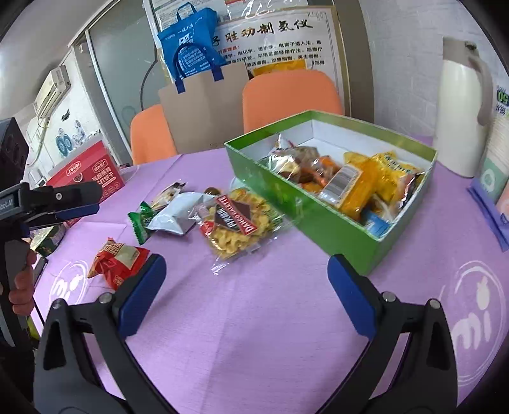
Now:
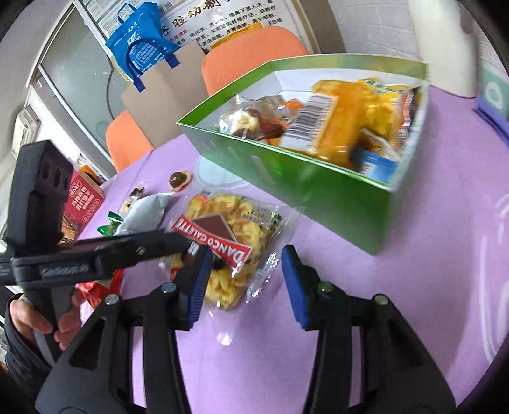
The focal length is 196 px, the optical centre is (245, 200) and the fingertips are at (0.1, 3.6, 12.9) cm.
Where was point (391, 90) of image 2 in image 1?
[401, 168]
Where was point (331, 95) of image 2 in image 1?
[358, 169]
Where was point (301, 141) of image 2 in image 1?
[332, 197]
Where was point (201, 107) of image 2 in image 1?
[247, 136]
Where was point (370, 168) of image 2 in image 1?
[371, 224]
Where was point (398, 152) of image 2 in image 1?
[392, 216]
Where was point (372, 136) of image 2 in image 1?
[378, 200]
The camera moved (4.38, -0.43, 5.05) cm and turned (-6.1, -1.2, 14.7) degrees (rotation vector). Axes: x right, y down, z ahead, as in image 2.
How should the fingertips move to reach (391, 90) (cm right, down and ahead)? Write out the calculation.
Same point in image 1: (401, 168)
Lens distortion: too large to triangulate
Estimated depth ≈ 12.4 cm
Right of the camera ≈ 13.8 cm
Down from the camera ≈ -10.4 cm
From the fingertips = (right, down, depth) − fingertips = (13.8, -10.4, 12.4) − (0.1, 3.6, 12.9) = (13.7, -14.0, -0.5) cm
Between the fingers? no
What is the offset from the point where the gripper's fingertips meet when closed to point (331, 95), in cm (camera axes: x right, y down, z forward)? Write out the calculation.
Same point in image 1: (358, 169)
Lens distortion: too large to triangulate
Estimated depth ≈ 11.4 cm
Right of the camera ≈ 6.1 cm
Down from the camera ≈ -7.4 cm
From the fingertips = (right, down, depth) − fingertips = (6.1, -7.4, 11.4) − (0.1, 3.6, 12.9) = (6.0, -11.0, -1.5) cm
Between the fingers? no
